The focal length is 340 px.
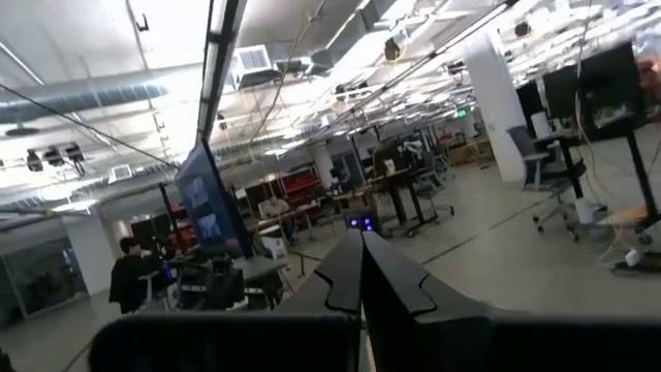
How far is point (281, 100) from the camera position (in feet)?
17.543

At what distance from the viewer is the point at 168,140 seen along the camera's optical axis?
191.22 inches

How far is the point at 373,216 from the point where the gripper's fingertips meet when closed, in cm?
546.6

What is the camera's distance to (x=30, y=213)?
475.5cm

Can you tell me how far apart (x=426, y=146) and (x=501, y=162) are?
4.059ft

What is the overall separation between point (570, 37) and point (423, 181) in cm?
291.2

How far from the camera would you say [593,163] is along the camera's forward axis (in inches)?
129.19

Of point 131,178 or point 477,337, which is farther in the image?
point 131,178

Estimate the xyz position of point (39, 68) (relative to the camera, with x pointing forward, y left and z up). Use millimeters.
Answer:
(3151, 2766, 1126)

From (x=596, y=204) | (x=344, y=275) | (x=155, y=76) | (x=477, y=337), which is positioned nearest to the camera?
(x=477, y=337)

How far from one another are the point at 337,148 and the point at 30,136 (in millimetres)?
4192

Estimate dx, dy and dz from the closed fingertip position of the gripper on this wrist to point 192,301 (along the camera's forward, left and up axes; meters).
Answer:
(0.567, 0.292, -0.212)

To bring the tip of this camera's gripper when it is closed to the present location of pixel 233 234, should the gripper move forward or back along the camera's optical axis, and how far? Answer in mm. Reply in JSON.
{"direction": "forward", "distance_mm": 1105}

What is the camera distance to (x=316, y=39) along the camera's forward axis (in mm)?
4305

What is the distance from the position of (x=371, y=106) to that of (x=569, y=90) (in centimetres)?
314.9

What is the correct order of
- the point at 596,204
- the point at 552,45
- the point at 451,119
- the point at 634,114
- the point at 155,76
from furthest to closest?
the point at 451,119
the point at 552,45
the point at 155,76
the point at 596,204
the point at 634,114

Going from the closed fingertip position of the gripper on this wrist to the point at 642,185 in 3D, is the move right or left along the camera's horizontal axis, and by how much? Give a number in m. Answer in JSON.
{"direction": "right", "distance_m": 2.456}

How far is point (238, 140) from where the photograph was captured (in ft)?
17.612

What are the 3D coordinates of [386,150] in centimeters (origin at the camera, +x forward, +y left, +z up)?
(511.4, -84.4, 56.4)

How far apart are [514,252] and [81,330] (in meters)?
5.102

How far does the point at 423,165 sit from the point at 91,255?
17.438 ft

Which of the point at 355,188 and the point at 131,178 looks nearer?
the point at 131,178

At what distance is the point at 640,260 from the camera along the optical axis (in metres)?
2.347

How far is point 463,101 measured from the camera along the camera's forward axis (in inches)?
237.00

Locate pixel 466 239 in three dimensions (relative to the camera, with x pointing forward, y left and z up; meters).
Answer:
(4.118, -1.661, -0.637)

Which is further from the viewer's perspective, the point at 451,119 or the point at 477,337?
the point at 451,119

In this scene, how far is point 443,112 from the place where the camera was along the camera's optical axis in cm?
599.3
